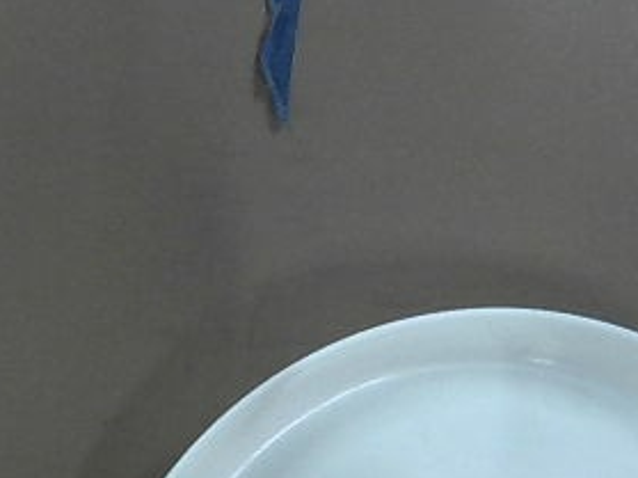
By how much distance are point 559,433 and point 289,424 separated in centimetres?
6.3

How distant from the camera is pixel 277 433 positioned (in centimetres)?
23.5

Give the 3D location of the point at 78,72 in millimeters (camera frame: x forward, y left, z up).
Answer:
(254, 58, 40)

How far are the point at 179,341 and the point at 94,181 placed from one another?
43mm

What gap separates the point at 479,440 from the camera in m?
0.245

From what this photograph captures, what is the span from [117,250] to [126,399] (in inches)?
1.38

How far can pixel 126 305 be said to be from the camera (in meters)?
0.249

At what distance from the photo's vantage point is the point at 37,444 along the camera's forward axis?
24.3 cm

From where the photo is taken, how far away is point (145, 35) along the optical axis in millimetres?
256

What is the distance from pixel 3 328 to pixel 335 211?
0.083m

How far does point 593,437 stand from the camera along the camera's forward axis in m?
0.247

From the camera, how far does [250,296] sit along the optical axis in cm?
25.2

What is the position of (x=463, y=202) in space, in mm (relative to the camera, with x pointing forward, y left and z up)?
(259, -35, 9)

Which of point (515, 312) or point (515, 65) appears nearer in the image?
point (515, 312)

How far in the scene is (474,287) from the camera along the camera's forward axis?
257mm

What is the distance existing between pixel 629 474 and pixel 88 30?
165 millimetres

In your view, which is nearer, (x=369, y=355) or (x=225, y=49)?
(x=369, y=355)

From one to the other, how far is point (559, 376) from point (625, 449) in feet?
0.077

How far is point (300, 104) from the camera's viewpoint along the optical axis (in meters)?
0.258

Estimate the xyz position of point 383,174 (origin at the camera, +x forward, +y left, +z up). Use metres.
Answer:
(0.258, -0.015, 0.015)
